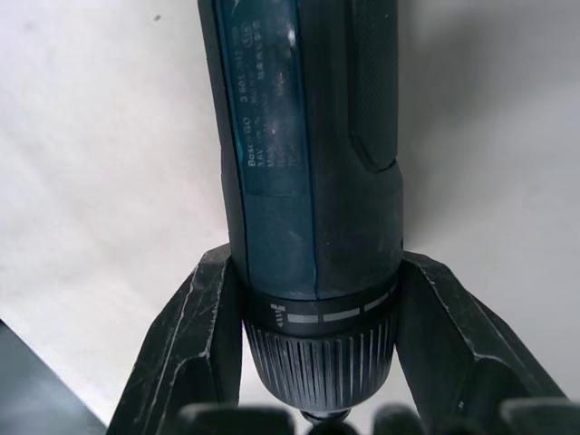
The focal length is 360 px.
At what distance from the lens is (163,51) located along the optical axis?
80 mm

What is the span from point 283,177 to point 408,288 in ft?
0.135

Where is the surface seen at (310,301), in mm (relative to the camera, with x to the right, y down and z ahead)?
(4, 16, 67)

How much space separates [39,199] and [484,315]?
11.4 centimetres

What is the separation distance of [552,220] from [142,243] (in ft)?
0.357

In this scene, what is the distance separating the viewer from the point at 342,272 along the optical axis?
0.066 meters

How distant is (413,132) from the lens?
0.266ft

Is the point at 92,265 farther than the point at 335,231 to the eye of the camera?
Yes

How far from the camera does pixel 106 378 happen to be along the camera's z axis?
12.0 centimetres

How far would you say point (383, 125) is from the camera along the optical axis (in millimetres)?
63

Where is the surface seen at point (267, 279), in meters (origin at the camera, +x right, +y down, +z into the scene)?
(-0.005, 0.012, 0.068)

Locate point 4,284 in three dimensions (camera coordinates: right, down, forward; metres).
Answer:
(-0.090, 0.021, 0.109)

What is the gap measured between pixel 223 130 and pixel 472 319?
0.057 metres

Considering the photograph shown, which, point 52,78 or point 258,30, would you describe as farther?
point 52,78

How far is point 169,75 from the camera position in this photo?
8.2 centimetres

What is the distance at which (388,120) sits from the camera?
64 mm

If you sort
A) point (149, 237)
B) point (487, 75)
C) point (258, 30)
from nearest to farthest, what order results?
point (258, 30) → point (487, 75) → point (149, 237)

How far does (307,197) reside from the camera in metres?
0.061

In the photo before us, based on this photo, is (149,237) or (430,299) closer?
(430,299)

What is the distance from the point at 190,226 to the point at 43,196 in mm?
42

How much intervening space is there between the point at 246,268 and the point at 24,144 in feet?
0.233

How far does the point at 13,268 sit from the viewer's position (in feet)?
0.352

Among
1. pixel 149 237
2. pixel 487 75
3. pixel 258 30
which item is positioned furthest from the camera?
pixel 149 237
